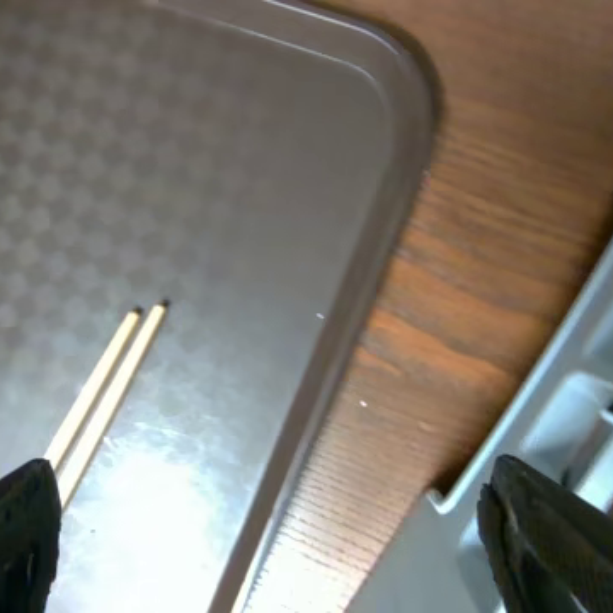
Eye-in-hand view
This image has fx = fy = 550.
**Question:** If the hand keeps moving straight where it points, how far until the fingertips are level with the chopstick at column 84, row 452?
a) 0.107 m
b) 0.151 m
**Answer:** b)

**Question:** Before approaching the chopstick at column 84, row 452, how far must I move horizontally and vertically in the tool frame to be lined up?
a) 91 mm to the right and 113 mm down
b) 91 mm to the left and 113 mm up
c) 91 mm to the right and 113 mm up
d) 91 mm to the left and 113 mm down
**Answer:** d)

